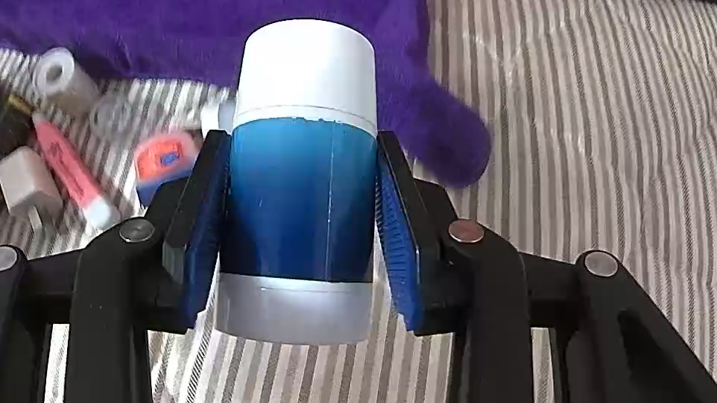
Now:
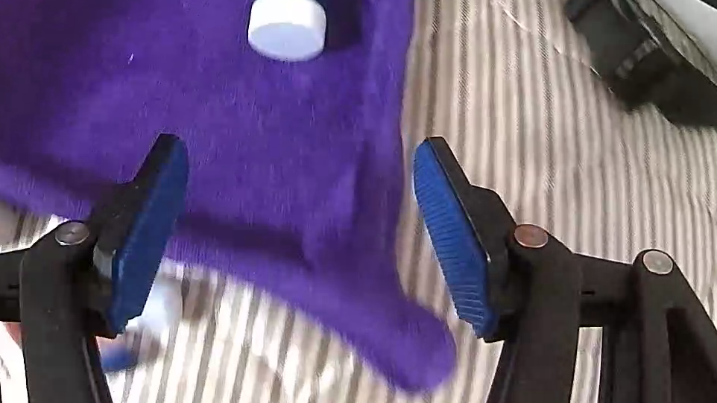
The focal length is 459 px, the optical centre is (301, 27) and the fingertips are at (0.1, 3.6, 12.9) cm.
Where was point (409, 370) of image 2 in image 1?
[458, 154]
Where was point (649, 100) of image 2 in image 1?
out of view
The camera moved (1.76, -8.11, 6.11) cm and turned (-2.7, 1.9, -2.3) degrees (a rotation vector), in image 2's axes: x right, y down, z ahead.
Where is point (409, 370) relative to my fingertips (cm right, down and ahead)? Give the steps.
In image 1: (458, 154)
Lens distortion: too large to triangulate
Depth: about 13.5 cm
Right of the camera: about 4.1 cm
Down from the camera: about 13.0 cm
Offset = (right, down, depth) - fingertips = (4.1, 13.0, 13.5) - (0.1, 3.6, 12.9) = (4.0, 9.4, 0.6) cm
Is that point where the fingertips would close? no
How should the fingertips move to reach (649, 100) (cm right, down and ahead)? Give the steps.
In image 1: out of view, so can't triangulate
Depth: about 19.1 cm
Right of the camera: about 18.6 cm
Down from the camera: about 3.9 cm
Offset = (right, down, depth) - fingertips = (18.6, 3.9, 19.1) - (0.1, 3.6, 12.9) = (18.5, 0.3, 6.2) cm
Is that point where the fingertips would close? no
